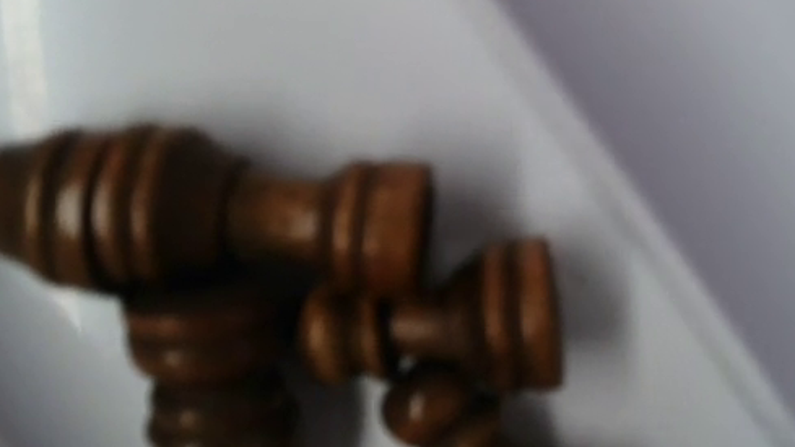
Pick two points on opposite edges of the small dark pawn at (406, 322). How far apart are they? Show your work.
Actual size: about 2.5 cm
Endpoints: (300, 330), (558, 312)
Size in the image = sqrt((558 - 300)^2 + (330 - 312)^2) = 259 px
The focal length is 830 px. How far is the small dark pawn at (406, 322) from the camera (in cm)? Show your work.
Distance from the camera = focal length * actual size / size in the image = 830 * 2.5 / 259 = 8.0 cm
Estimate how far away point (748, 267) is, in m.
0.09
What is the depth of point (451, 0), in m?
0.09
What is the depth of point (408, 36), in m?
0.09
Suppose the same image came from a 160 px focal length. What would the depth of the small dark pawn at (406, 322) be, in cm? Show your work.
Distance from the camera = focal length * actual size / size in the image = 160 * 2.5 / 259 = 1.5 cm
